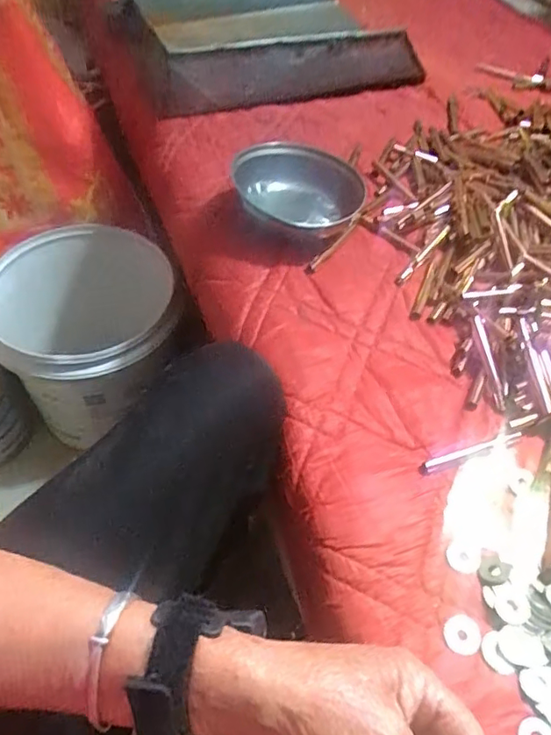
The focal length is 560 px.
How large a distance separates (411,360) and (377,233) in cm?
16.5

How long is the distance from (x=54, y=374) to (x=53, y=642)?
50.4cm

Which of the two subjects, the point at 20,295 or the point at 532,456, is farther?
the point at 20,295

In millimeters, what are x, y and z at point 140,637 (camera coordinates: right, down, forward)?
(-65, 129, 269)

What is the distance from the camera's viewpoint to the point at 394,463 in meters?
0.442

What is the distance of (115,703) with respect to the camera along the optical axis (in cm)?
26.9

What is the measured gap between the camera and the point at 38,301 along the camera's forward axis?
884 mm

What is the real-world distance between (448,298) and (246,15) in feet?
2.139

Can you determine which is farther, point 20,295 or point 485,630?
point 20,295

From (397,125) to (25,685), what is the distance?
0.733m

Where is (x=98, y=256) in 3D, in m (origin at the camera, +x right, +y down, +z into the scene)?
(-0.283, -0.178, 0.897)

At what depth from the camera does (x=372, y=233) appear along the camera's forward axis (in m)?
0.603

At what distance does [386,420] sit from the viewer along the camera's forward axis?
1.541 ft

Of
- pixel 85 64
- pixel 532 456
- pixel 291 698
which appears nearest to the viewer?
pixel 291 698

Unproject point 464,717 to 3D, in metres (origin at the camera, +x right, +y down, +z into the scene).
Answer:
(0.090, 0.167, 0.268)

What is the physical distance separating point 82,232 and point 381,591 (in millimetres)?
715

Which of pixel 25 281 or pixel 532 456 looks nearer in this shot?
pixel 532 456

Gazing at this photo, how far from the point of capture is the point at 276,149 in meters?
0.616

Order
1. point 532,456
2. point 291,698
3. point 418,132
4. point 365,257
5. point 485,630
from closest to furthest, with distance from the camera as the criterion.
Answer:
point 291,698 < point 485,630 < point 532,456 < point 365,257 < point 418,132

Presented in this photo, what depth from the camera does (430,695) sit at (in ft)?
0.881

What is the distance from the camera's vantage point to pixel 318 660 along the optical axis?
10.38 inches

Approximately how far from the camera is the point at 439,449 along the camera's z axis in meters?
0.454

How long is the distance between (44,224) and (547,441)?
753mm
